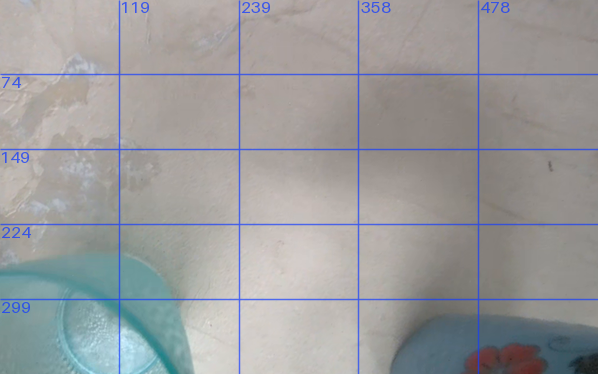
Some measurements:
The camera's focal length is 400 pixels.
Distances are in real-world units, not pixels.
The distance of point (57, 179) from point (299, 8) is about 15cm.
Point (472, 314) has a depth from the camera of 22cm.
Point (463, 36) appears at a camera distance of 24cm.
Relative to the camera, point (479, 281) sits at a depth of 23cm.
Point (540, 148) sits 24cm from the camera.
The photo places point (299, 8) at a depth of 22cm.
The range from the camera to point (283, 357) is 20cm.
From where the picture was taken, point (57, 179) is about 18cm away.
